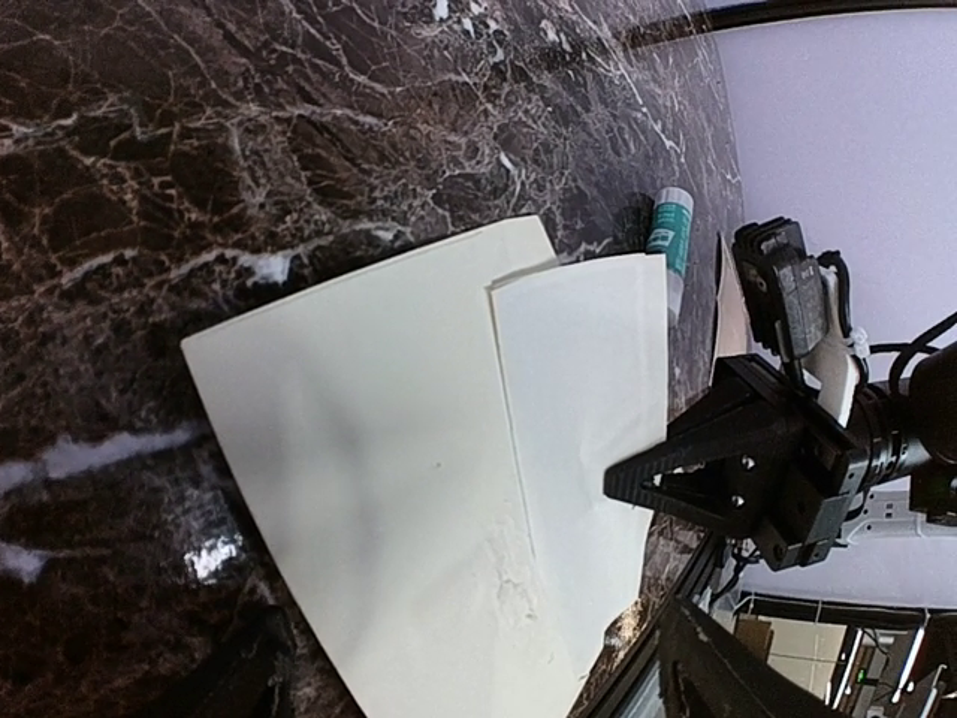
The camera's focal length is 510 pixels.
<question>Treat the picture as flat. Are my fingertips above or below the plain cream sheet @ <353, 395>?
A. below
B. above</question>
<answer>A</answer>
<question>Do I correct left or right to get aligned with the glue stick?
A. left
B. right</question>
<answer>B</answer>
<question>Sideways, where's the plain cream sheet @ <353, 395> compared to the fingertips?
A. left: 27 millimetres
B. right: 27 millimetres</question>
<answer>A</answer>
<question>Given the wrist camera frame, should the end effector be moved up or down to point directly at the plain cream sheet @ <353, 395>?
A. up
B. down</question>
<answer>A</answer>
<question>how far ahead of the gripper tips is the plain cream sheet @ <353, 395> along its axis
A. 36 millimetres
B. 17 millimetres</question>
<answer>A</answer>
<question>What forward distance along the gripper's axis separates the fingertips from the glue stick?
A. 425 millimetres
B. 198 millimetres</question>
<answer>B</answer>
